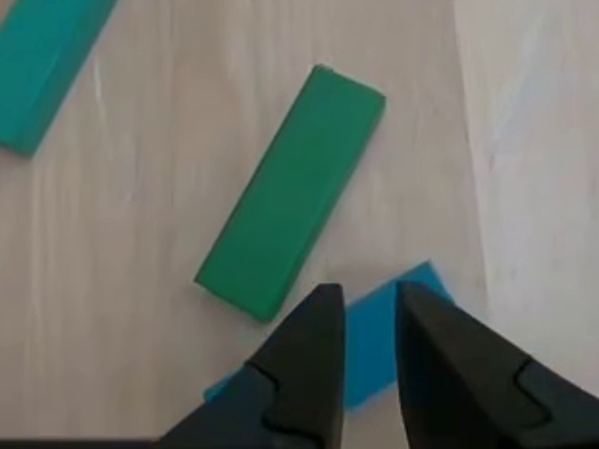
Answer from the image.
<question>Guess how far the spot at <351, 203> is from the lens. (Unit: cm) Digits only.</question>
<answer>19.1</answer>
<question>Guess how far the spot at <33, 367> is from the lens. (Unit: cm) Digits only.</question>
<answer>19.1</answer>
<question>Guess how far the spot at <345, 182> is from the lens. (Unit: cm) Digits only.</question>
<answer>18.4</answer>
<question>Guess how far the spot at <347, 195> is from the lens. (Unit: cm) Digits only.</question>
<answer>19.1</answer>
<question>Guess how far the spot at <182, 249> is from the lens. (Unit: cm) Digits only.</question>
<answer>19.3</answer>
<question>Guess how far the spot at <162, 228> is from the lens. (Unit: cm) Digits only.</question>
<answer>19.5</answer>
